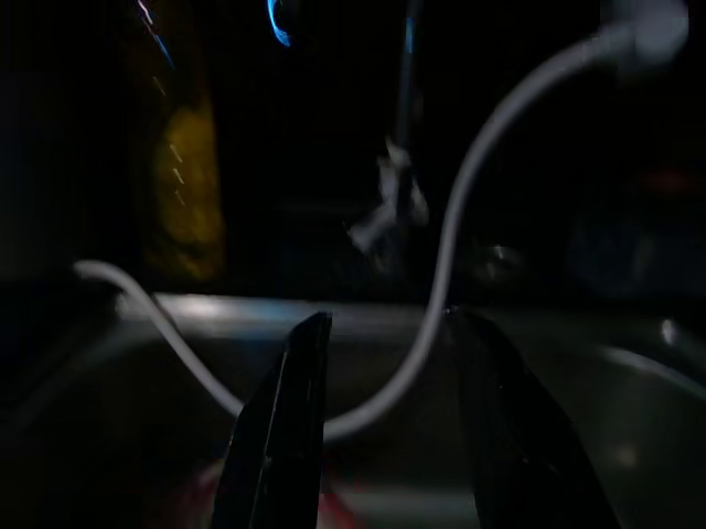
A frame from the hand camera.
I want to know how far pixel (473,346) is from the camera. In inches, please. 3.6
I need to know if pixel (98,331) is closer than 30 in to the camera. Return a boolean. True
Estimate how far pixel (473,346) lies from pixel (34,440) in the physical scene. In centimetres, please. 33.1
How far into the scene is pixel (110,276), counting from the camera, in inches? 15.7
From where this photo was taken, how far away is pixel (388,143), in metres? 0.414
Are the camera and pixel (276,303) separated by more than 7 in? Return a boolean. True
